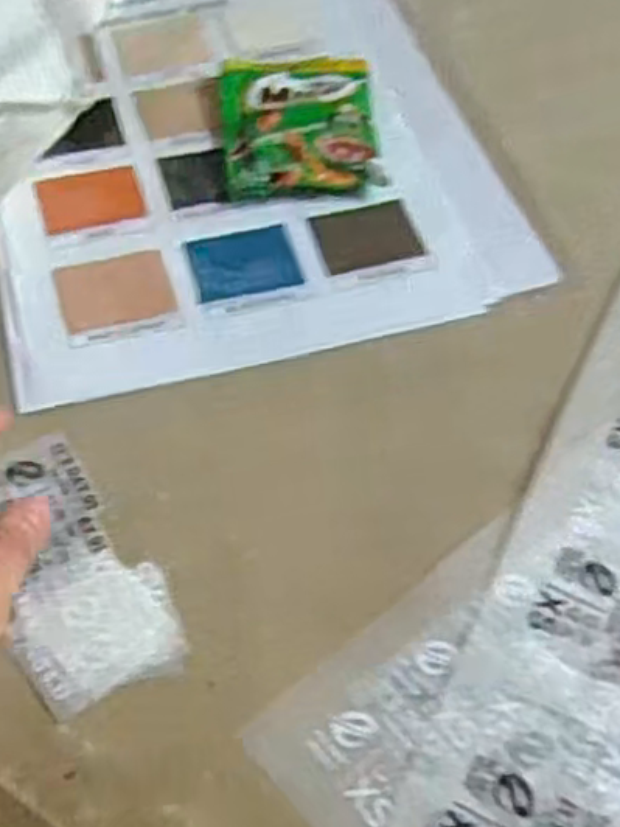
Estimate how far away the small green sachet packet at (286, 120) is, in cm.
51.4
